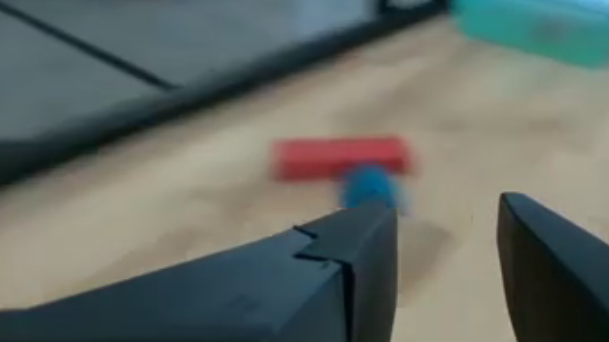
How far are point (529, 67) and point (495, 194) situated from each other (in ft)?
0.788

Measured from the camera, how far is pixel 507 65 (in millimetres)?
562

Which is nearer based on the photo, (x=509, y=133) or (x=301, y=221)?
(x=301, y=221)

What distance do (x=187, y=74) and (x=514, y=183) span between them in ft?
7.836

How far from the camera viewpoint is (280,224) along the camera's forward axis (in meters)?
0.354

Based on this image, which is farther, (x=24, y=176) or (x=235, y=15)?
(x=235, y=15)

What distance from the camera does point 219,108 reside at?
47.3cm

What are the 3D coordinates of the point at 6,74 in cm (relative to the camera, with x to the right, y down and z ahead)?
(-123.1, -41.2, 260.0)

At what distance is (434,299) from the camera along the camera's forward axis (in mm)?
300

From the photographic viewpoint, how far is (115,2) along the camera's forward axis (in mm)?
3432

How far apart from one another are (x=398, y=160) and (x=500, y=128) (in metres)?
0.116

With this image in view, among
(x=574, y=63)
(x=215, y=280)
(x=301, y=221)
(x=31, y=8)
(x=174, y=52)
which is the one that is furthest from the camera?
(x=31, y=8)

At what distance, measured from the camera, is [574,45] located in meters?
0.554

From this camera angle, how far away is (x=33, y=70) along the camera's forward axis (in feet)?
8.671

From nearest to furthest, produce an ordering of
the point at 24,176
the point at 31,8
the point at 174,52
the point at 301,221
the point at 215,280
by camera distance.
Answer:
the point at 215,280 < the point at 301,221 < the point at 24,176 < the point at 174,52 < the point at 31,8

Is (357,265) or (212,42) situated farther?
(212,42)

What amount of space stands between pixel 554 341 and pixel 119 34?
3.179 metres

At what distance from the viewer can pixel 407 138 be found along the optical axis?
0.439 meters

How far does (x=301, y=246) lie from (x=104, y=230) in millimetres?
293

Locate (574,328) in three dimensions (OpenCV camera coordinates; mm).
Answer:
(33, 19, 68)

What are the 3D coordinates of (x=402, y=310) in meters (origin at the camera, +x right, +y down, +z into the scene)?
(0.050, 0.070, 0.295)

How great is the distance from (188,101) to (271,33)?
2.743 metres

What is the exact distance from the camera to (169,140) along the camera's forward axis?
0.432 m
